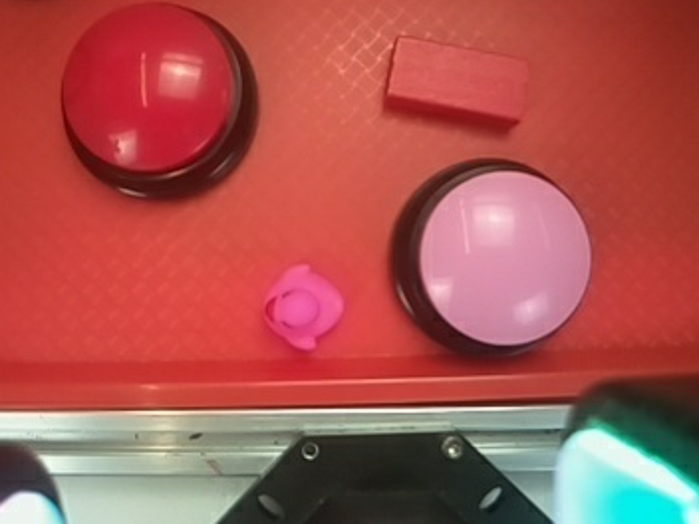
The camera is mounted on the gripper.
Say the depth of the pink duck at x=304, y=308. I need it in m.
0.277 m
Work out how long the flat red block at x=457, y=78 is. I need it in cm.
6.0 cm
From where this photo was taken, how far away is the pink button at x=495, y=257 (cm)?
26.0 cm
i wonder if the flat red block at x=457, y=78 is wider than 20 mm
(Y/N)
Y
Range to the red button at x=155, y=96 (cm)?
26.3 cm
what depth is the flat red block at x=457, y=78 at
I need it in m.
0.284 m
